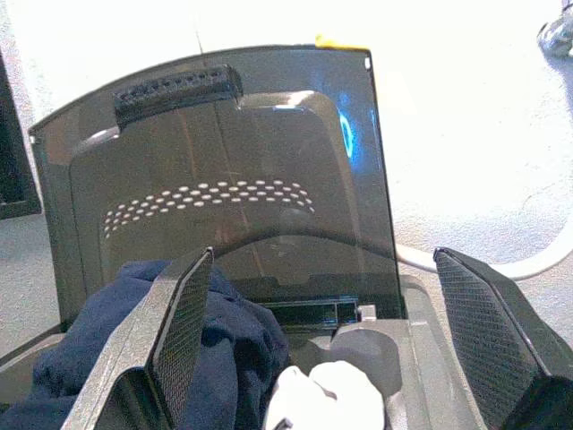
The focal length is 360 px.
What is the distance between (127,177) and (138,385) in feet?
1.392

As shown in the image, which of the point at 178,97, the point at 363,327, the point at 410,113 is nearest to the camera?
the point at 363,327

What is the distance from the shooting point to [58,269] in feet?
1.605

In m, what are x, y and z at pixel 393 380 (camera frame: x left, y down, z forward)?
(-0.086, 0.136, 0.289)

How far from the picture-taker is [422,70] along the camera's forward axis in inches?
20.26

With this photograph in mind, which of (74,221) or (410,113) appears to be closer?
(74,221)

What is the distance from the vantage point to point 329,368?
0.316 metres

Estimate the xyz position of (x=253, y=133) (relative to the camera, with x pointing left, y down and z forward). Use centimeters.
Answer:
(3.5, -8.4, 39.6)

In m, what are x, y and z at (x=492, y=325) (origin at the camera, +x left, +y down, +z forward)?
(-0.046, 0.026, 0.081)

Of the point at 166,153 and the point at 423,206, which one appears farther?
the point at 423,206

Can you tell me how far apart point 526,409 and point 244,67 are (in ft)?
1.235

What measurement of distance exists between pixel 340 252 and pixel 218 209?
0.152m

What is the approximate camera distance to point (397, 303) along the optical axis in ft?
1.203

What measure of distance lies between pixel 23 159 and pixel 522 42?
780 millimetres

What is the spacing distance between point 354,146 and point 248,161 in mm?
119

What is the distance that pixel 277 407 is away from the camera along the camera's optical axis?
0.280m

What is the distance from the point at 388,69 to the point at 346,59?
0.195m

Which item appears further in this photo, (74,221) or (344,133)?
(74,221)

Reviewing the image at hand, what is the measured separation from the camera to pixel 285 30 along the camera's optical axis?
54.1 centimetres

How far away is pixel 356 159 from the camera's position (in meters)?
0.369

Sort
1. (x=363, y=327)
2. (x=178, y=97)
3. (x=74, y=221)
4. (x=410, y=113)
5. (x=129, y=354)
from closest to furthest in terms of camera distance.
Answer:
1. (x=129, y=354)
2. (x=363, y=327)
3. (x=178, y=97)
4. (x=74, y=221)
5. (x=410, y=113)

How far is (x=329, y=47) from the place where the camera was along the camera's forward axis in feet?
1.183

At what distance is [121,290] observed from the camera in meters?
0.326
